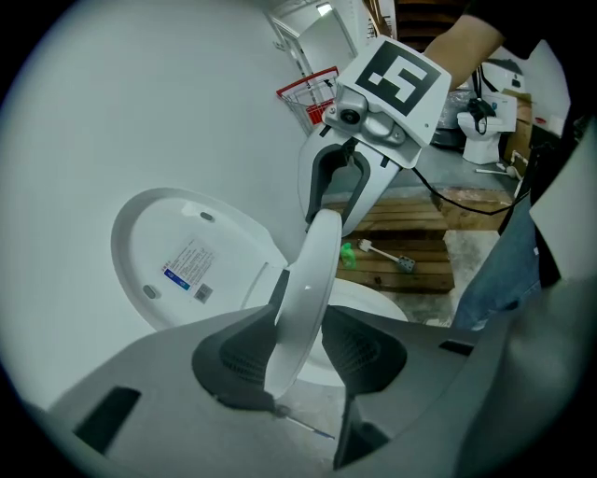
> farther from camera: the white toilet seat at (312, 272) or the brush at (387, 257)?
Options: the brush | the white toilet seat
the brush
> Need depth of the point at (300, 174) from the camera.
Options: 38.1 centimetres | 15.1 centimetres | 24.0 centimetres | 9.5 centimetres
15.1 centimetres
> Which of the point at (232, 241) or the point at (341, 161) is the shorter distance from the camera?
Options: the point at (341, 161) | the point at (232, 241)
the point at (341, 161)
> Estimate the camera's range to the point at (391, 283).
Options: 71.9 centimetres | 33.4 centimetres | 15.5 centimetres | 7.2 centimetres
71.9 centimetres
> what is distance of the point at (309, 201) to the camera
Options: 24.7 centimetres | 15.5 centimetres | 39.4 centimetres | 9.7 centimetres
15.5 centimetres
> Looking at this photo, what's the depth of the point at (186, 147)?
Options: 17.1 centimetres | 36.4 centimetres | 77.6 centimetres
36.4 centimetres
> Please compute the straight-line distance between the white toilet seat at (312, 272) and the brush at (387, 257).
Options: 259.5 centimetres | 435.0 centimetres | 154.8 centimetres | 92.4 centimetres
92.4 centimetres
